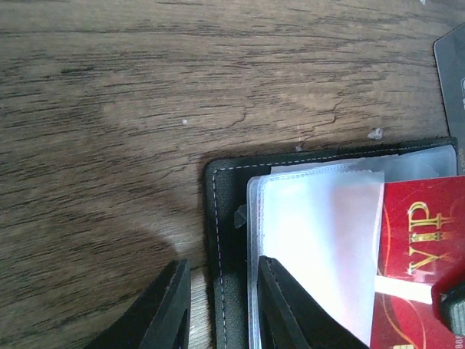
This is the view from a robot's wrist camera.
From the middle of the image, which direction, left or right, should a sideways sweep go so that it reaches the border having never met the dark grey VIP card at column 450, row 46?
left

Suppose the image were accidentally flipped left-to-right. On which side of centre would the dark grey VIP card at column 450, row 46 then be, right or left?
left

